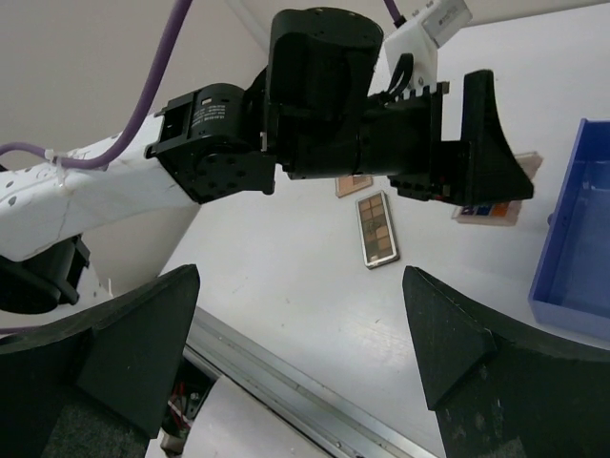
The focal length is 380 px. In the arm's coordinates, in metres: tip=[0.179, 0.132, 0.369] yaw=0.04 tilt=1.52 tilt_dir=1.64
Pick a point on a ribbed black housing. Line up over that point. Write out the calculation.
Ribbed black housing: pixel (419, 134)
Where the gripper would land: (490, 416)
Offset right in the image ≈ 0.043 m (as if seen from straight overhead; perspective puts the point's pixel left of the landing spot)
Offset up in the image ≈ 0.153 m
Image right, in the arm's axes = (cos(yaw), sin(yaw)) = (cos(0.04), sin(0.04)) = (0.999, 0.040)
Image up, in the arm's axes = (-sin(yaw), cos(yaw)) = (-0.040, 0.999)
Move = offset right * image right + offset up * image up = 0.043 * (0.999, 0.040) + 0.153 * (-0.040, 0.999) = (0.037, 0.155) m
Target = tip + move = (0.179, 0.132) + (0.037, 0.155) = (0.216, 0.287) m
Length of the move = sqrt(0.037^2 + 0.155^2) = 0.159 m
Lined up already (within 0.02 m)? 0.159 >= 0.02, so no
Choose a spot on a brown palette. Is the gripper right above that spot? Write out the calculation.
Brown palette: pixel (376, 229)
Where the gripper would land: (490, 416)
Offset right in the image ≈ -0.097 m
Offset up in the image ≈ 0.273 m
Image right, in the arm's axes = (cos(yaw), sin(yaw)) = (cos(0.04), sin(0.04)) = (0.999, 0.040)
Image up, in the arm's axes = (-sin(yaw), cos(yaw)) = (-0.040, 0.999)
Move = offset right * image right + offset up * image up = -0.097 * (0.999, 0.040) + 0.273 * (-0.040, 0.999) = (-0.108, 0.269) m
Target = tip + move = (0.179, 0.132) + (-0.108, 0.269) = (0.071, 0.401) m
Length of the move = sqrt((-0.108)^2 + 0.269^2) = 0.290 m
Lined up (within 0.02 m)? 0.290 >= 0.02, so no
